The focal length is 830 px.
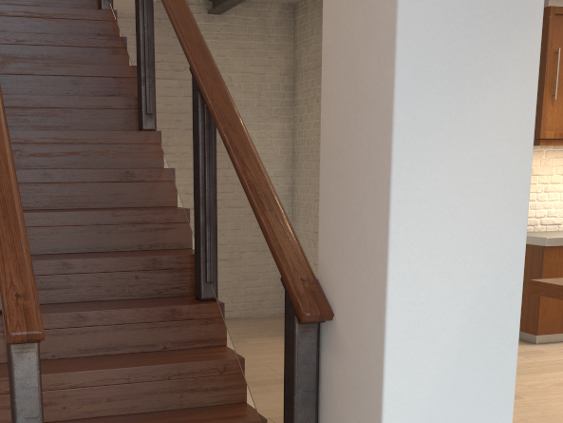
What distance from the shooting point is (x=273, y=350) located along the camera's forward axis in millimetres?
2906

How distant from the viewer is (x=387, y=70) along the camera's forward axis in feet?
7.57

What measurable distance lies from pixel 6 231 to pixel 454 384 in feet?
4.67

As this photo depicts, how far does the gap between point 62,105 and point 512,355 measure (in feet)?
9.49

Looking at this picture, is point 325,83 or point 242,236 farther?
point 242,236

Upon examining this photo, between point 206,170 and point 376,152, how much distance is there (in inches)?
51.7

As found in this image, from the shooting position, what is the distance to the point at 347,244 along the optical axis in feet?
8.26

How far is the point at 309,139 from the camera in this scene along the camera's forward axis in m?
8.16

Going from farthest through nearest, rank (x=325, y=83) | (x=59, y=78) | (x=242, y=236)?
(x=59, y=78)
(x=242, y=236)
(x=325, y=83)

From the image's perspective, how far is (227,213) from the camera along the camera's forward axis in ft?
11.0

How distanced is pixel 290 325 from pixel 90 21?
127 inches

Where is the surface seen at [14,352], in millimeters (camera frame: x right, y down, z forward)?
(-765, 396, 2299)

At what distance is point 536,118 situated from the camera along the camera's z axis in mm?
7241

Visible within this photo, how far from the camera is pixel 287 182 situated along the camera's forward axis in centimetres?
853

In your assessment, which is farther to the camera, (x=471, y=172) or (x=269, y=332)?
(x=269, y=332)

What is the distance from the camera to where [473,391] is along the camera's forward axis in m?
2.43

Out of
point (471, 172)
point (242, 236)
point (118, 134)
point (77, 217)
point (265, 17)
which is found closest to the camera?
point (471, 172)

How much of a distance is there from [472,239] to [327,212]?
470mm

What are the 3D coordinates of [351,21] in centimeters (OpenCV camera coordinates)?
(19, -52, 250)

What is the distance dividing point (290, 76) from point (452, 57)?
6230 millimetres

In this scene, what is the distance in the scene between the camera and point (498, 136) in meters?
2.41

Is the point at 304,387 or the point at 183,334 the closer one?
the point at 304,387

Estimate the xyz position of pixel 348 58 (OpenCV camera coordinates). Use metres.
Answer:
(0.19, -0.43, 2.51)
